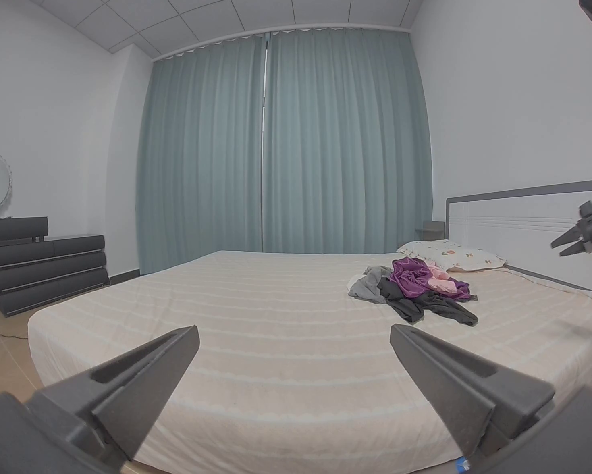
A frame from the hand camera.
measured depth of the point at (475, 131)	1083mm
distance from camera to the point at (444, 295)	614mm
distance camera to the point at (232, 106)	1930mm
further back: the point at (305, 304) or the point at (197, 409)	the point at (305, 304)
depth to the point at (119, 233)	1965mm
